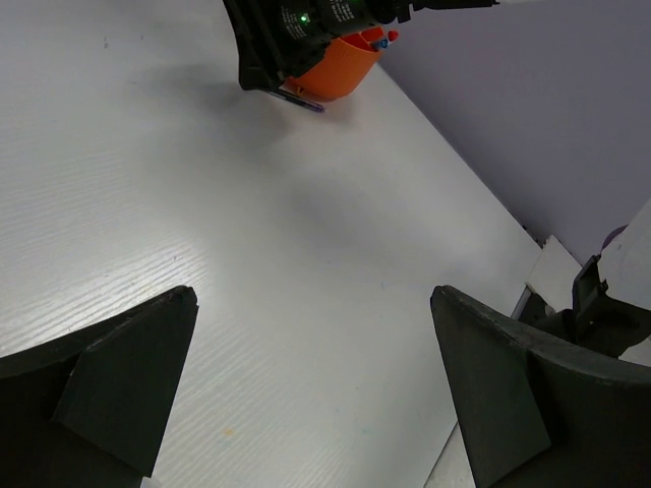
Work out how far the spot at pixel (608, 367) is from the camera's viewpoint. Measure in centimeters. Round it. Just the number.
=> 7
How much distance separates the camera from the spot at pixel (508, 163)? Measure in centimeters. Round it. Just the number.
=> 70
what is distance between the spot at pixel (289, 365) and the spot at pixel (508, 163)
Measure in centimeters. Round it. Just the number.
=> 58
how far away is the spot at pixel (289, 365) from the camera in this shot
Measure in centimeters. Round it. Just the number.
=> 31
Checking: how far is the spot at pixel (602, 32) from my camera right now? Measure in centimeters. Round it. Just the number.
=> 56
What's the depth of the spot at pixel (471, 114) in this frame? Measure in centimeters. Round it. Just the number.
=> 71
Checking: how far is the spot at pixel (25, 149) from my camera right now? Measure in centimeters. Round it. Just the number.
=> 29
